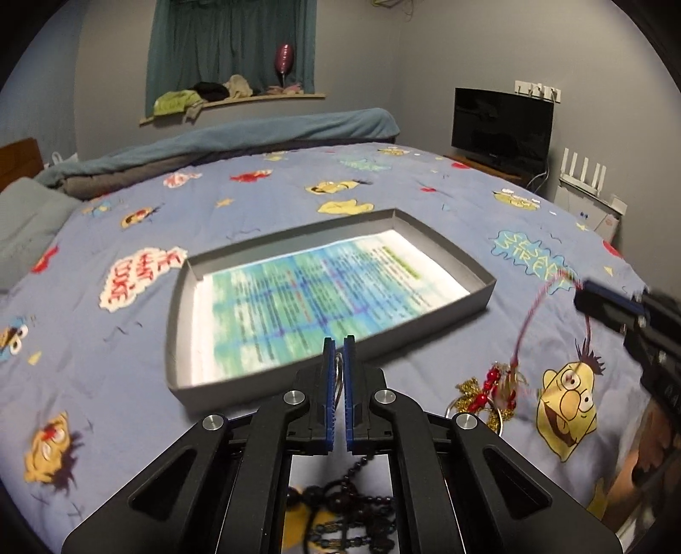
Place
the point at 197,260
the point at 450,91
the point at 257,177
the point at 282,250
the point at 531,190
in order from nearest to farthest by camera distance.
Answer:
the point at 197,260, the point at 282,250, the point at 257,177, the point at 531,190, the point at 450,91

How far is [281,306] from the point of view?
25.9 centimetres

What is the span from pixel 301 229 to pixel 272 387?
0.209 meters

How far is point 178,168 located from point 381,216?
958mm

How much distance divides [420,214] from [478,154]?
142.7 cm

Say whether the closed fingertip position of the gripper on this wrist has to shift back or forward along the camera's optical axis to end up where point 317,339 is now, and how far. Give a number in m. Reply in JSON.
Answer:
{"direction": "forward", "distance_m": 0.095}

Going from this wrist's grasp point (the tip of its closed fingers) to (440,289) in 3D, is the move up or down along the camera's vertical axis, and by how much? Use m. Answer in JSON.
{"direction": "up", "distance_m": 0.026}

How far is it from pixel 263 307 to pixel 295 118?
1.125 meters

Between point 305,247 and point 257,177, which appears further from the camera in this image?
point 257,177

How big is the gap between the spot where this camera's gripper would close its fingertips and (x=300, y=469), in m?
0.089

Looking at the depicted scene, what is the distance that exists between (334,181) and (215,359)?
522 millimetres

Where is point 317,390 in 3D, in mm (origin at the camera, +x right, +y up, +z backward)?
(-8, -38, -86)

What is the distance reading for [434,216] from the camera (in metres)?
0.433

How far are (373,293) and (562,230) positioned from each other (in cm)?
49.8

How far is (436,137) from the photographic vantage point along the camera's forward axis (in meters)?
1.782

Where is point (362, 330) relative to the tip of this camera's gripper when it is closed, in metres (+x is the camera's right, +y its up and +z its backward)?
(0.020, -0.009, -0.101)

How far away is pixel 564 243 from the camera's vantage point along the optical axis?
0.372m

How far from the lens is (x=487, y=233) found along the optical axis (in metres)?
0.385

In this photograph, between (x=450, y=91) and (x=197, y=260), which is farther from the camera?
(x=450, y=91)

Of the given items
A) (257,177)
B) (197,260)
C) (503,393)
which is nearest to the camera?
(503,393)

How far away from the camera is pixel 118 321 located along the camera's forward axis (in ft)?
0.750

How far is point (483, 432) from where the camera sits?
0.187 feet

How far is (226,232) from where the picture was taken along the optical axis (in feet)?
1.306

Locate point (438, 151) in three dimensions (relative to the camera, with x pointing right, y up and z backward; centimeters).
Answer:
(78.3, 104.0, -181.3)

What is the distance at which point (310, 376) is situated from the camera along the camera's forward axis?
94 mm

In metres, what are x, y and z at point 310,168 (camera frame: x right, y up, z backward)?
(-0.090, 0.335, -0.722)
